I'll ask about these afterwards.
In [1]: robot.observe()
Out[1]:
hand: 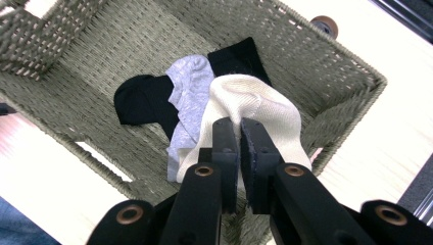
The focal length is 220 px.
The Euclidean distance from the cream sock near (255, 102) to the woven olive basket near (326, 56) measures 16.8 cm.
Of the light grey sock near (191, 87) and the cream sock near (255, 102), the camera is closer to the cream sock.
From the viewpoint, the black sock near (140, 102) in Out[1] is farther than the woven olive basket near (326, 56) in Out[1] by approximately 7.9 cm.
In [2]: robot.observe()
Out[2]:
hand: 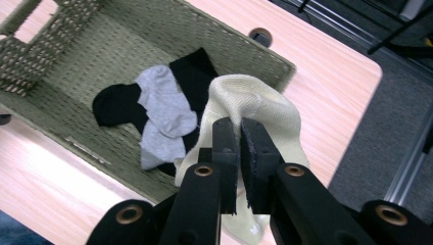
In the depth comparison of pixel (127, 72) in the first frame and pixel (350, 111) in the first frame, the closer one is pixel (350, 111) in the first frame.
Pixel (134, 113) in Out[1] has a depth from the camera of 33.0 cm.
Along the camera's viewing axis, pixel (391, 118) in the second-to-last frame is 34.6 cm out.
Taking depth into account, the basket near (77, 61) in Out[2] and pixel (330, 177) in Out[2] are 52.4 cm apart.
